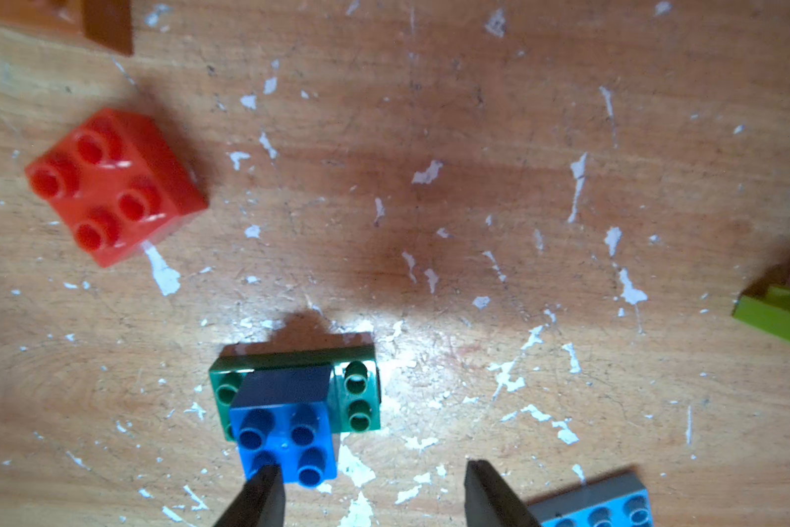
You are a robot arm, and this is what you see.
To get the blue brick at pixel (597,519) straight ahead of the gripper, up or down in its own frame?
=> Down.
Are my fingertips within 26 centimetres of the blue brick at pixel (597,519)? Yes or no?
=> Yes.
